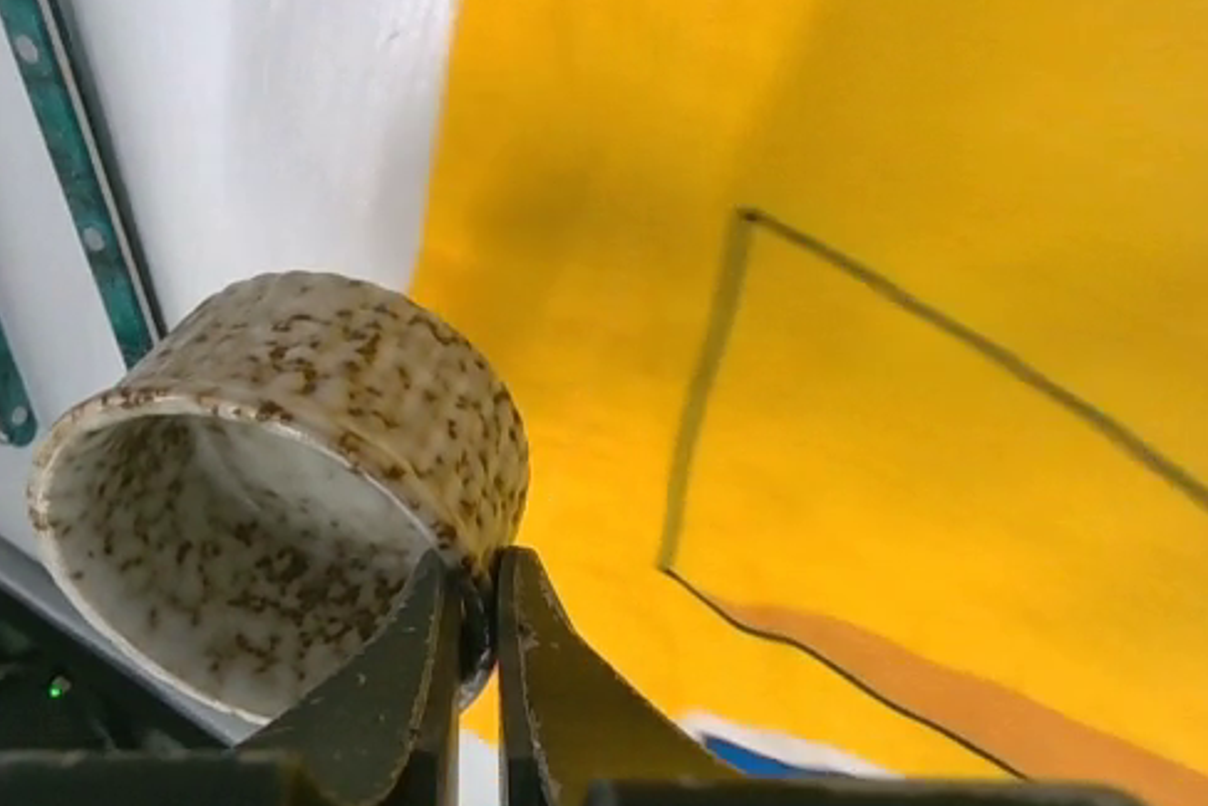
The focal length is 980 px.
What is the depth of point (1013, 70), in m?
0.131
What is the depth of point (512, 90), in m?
0.169
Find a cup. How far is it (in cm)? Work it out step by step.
Location: (236, 507)
Edge pixels: (104, 633), (464, 340)
Span in pixels = √((464 − 104)² + (633 − 340)²) = 464 px
Physical span ≈ 7.5 cm
Distance = focal length × physical span / span in pixels = 980 × 7.5 / 464 = 15.8 cm
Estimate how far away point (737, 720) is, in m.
0.230
